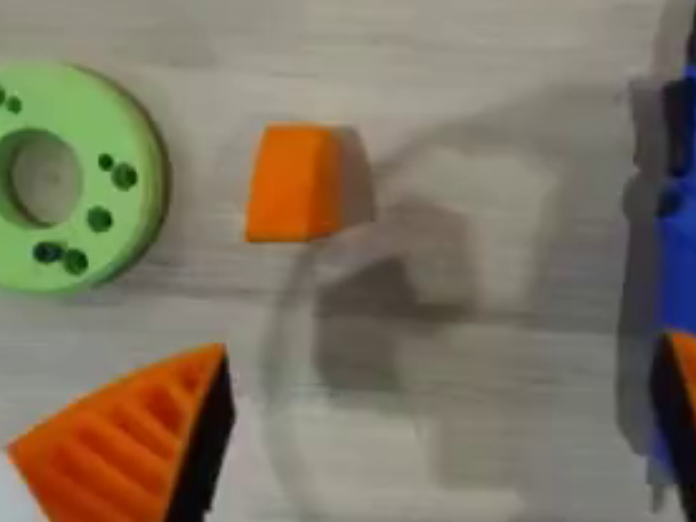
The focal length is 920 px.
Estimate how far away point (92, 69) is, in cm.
36.2
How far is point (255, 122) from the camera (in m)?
0.364
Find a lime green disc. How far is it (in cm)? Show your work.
Position in the image: (21, 102)
Edge pixels: (44, 64), (44, 291)
Size in the image = 291 - 64 = 227 px
True size ≈ 8.5 cm
Distance from the camera = focal length · true size / size in the image = 920 · 8.5 / 227 = 34.4 cm
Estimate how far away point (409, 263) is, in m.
0.369
